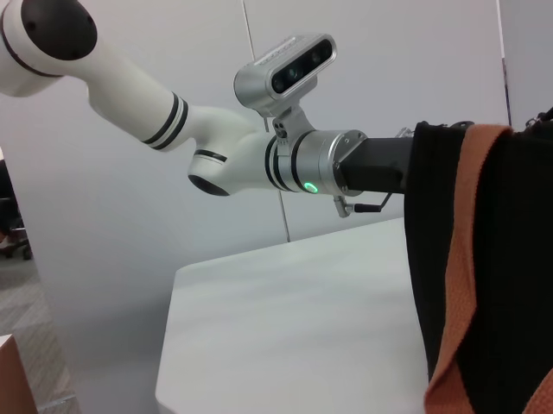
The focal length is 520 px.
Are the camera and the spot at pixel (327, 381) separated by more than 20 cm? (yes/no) Yes.
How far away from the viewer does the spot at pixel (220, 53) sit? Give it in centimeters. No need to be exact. Its depth is about 80 cm.
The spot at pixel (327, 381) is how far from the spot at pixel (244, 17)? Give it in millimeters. Roughly 573 mm.
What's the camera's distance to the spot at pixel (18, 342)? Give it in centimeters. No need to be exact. The depth is 270 cm.
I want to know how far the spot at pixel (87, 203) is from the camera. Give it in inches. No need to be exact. 32 in from the camera.
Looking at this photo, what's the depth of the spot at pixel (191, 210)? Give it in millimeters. 842 mm.
